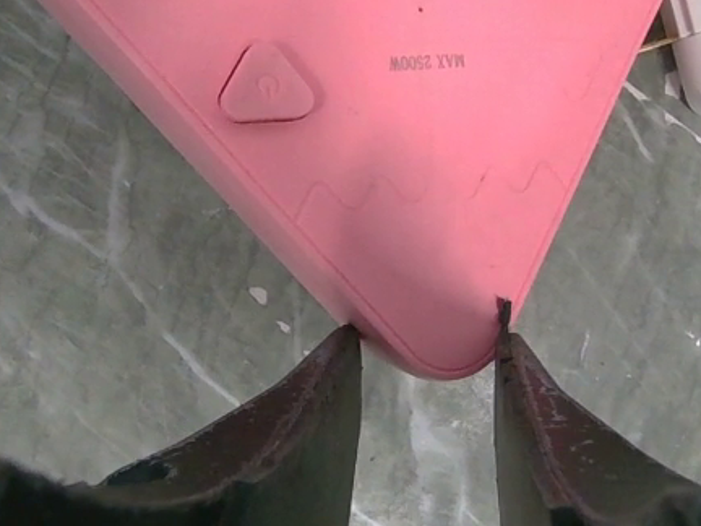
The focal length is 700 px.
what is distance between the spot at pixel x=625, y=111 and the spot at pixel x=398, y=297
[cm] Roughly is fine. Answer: 10 cm
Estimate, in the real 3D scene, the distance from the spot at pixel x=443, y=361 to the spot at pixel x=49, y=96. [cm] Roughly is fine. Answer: 11 cm
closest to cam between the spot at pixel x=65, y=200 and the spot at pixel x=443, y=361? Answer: the spot at pixel x=443, y=361
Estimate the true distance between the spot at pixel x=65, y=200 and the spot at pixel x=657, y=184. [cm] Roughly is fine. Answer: 15 cm
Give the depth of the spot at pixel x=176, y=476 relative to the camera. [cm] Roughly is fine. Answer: 8 cm
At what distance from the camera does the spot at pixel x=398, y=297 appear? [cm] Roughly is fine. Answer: 14 cm
